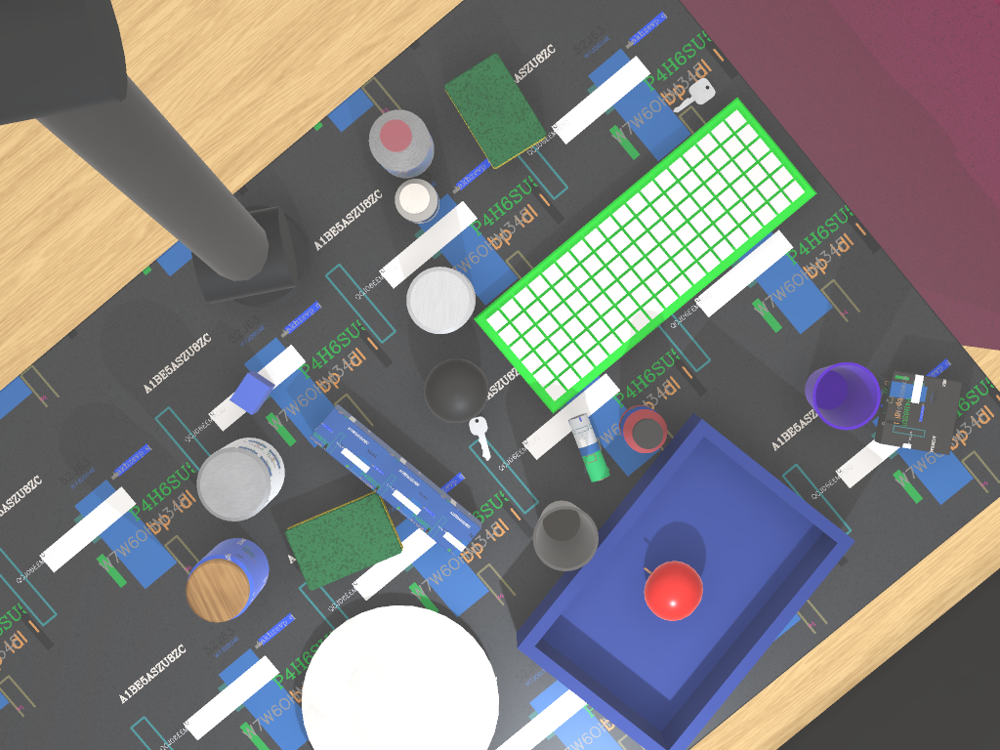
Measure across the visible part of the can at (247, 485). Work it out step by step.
Physical span ≈ 7.2 cm
Endpoints: (215, 453), (266, 504)
Span in pixels = √((266 − 215)² + (504 − 453)²) = 72 px
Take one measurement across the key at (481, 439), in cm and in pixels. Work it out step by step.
Physical span ≈ 4.7 cm
Endpoints: (476, 417), (486, 460)
Span in pixels = √((486 − 476)² + (460 − 417)²) = 44 px
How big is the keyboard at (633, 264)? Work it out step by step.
Physical span ≈ 35.6 cm
Endpoints: (514, 365), (776, 145)
Span in pixels = √((776 − 514)² + (365 − 145)²) = 342 px
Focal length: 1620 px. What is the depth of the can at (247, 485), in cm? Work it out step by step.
Distance from the camera = focal length × physical span ÷ span in pixels = 1620 × 7.2 ÷ 72 = 162.0 cm
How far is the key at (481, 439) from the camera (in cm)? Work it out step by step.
Distance from the camera = focal length × physical span ÷ span in pixels = 1620 × 4.7 ÷ 44 = 173.0 cm
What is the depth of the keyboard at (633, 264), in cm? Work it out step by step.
Distance from the camera = focal length × physical span ÷ span in pixels = 1620 × 35.6 ÷ 342 = 168.6 cm
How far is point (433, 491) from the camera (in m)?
1.672
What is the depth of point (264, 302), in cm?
166.7
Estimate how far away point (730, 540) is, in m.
1.713
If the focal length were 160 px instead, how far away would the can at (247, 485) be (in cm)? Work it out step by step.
Distance from the camera = focal length × physical span ÷ span in pixels = 160 × 7.2 ÷ 72 = 16.0 cm
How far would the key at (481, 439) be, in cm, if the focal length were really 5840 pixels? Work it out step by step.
Distance from the camera = focal length × physical span ÷ span in pixels = 5840 × 4.7 ÷ 44 = 623.8 cm
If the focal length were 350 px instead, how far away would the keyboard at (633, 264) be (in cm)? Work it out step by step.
Distance from the camera = focal length × physical span ÷ span in pixels = 350 × 35.6 ÷ 342 = 36.4 cm
